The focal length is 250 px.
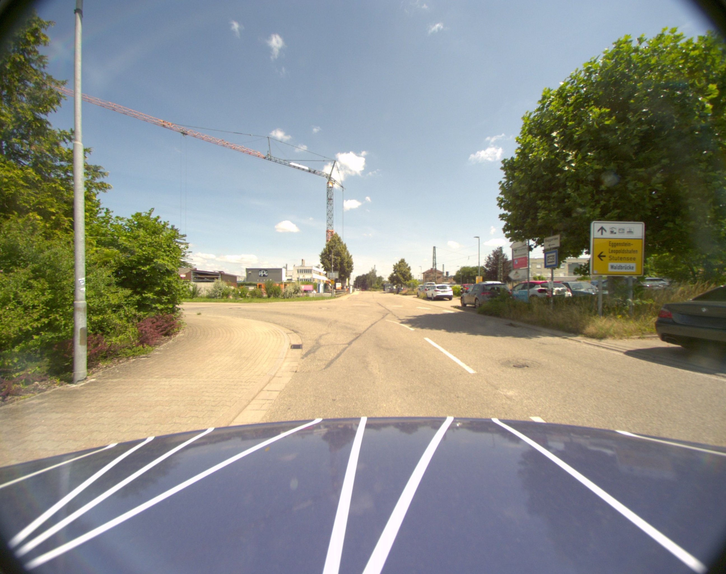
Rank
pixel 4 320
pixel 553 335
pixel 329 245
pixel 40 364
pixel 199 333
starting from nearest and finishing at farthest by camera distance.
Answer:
pixel 4 320, pixel 40 364, pixel 553 335, pixel 199 333, pixel 329 245

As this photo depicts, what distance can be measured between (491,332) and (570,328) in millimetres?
2109

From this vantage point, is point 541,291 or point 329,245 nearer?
point 541,291

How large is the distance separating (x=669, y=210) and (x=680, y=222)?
501 mm

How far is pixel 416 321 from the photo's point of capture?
11.4 m

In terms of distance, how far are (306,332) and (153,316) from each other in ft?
14.5

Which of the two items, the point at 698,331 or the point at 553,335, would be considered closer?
the point at 698,331

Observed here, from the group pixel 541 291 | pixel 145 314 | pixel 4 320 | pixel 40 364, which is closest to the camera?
pixel 4 320

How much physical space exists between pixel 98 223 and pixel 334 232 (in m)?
51.7

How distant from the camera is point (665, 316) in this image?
16.8ft

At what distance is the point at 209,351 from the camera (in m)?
6.43

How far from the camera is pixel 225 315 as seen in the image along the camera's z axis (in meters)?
14.4

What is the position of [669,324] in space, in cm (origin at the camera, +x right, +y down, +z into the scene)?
(586, 67, 489)

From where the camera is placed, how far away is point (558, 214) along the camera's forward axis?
7.90m

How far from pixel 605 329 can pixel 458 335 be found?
3.57 metres

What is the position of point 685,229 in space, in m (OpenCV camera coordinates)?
(8.97, -1.67, 7.13)

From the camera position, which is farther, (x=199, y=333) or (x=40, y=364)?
(x=199, y=333)

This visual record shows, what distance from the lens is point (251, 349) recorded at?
6648 millimetres

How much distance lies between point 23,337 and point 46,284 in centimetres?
97

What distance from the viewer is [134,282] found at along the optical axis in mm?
7164

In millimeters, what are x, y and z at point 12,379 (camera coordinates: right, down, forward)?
(-5241, 1335, 3799)

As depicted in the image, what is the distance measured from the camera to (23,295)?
4.26m

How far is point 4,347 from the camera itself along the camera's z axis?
3.50 meters
